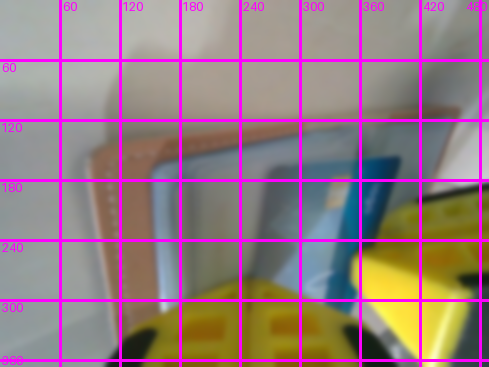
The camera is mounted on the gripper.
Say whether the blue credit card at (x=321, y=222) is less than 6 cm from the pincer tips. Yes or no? yes
